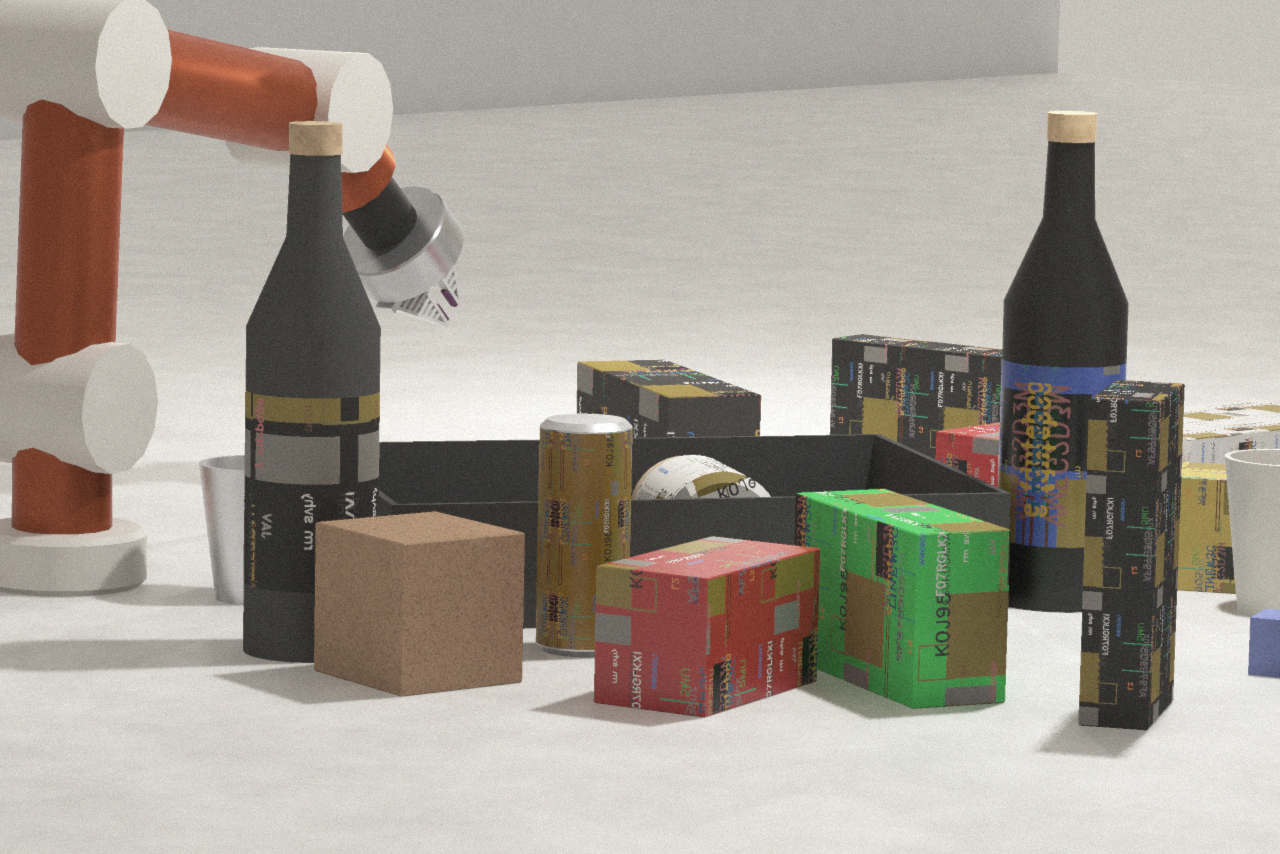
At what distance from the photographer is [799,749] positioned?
8.127 feet

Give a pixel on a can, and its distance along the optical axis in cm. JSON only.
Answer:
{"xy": [579, 523], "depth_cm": 270.8}

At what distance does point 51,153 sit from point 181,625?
0.997 feet

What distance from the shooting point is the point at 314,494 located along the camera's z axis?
2.675 meters

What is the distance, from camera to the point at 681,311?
176.69 inches

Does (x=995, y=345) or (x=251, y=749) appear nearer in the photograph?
(x=251, y=749)

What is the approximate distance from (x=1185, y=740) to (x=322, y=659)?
485 mm

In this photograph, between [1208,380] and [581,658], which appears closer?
[581,658]

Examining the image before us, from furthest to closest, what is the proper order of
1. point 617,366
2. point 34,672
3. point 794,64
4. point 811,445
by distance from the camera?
point 794,64, point 617,366, point 811,445, point 34,672

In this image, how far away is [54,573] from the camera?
113.32 inches

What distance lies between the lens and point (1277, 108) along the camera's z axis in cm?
750.3

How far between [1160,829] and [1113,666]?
0.249m

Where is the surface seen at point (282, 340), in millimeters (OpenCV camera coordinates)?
(-199, -48, 2666)

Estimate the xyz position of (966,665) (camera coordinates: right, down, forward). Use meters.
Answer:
(0.178, 0.130, 2.601)

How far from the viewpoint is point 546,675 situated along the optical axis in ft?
8.745

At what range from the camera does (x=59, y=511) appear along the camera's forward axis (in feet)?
9.500

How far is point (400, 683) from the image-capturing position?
259.4cm

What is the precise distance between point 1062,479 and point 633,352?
130.1 cm
